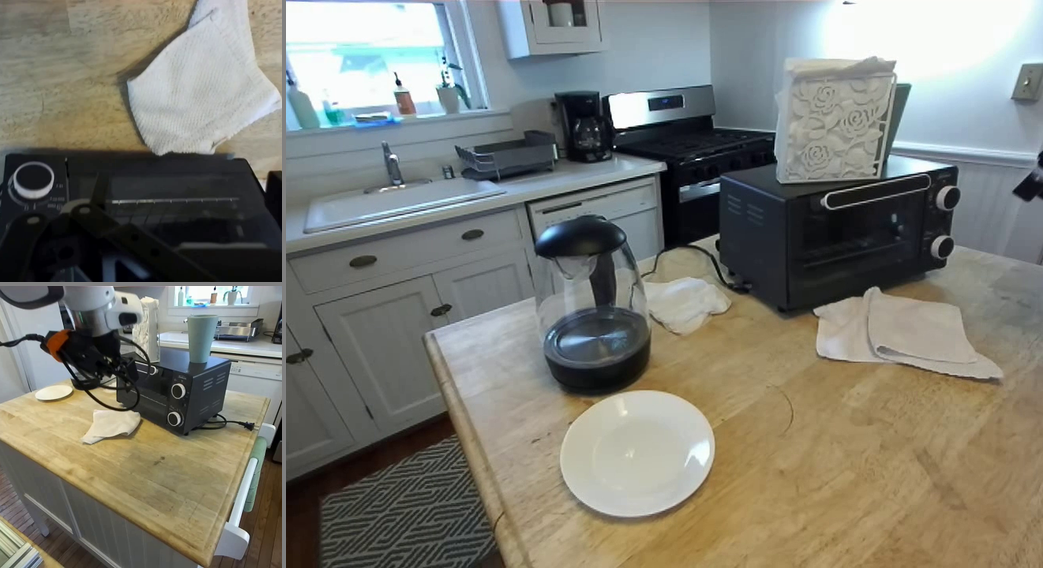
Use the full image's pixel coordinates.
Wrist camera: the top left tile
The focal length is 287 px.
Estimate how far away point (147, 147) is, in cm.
42.7
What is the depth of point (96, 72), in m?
0.33
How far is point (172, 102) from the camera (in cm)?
37.3
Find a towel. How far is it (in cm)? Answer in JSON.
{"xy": [196, 94], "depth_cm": 37.2}
